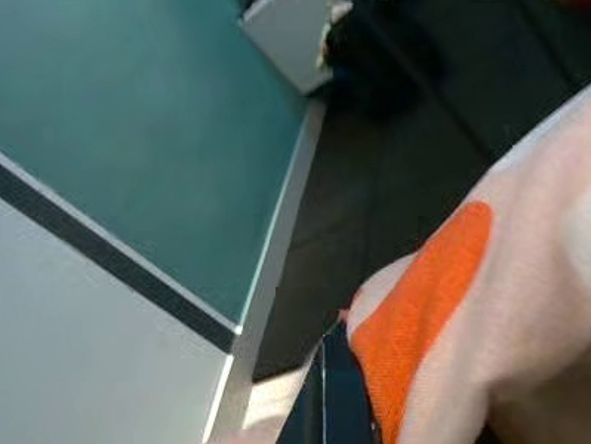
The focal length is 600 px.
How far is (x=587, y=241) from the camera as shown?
61 millimetres

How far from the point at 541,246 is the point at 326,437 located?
0.034 meters

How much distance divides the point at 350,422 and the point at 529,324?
0.082ft

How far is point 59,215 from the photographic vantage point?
4.561 ft

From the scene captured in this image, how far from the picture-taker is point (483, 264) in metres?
0.070

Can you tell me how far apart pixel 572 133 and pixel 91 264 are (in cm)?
142.1

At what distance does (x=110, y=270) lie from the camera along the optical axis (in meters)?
1.424

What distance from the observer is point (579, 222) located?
0.205ft

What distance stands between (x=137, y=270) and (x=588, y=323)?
4.853 feet

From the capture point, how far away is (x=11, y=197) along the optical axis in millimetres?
1325

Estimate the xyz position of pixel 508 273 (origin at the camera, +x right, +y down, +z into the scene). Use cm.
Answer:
(2.4, 0.6, 6.5)

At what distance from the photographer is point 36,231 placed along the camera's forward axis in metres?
1.334

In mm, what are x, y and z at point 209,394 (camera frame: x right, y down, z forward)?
(-215, 436, 1481)

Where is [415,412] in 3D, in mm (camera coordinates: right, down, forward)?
(14, 22, 66)

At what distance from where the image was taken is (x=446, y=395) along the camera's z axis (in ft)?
0.210

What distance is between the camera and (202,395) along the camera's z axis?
4.798ft
